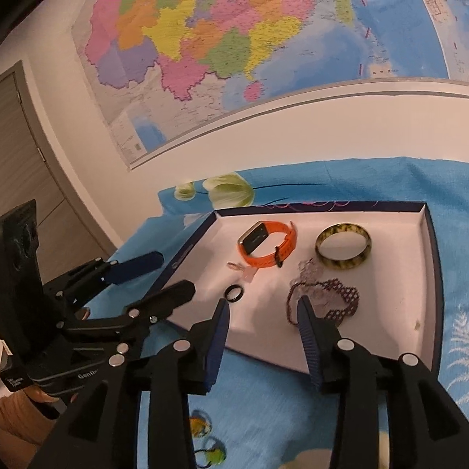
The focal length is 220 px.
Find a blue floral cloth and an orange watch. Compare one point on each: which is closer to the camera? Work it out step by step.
Blue floral cloth: pixel (261, 414), depth ≈ 13.5 cm
Orange watch: pixel (259, 232), depth ≈ 27.7 cm
Comparison: 13.5 < 27.7
Answer: blue floral cloth
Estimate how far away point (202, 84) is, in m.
0.29
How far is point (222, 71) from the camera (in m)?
0.26
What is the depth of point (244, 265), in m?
0.26
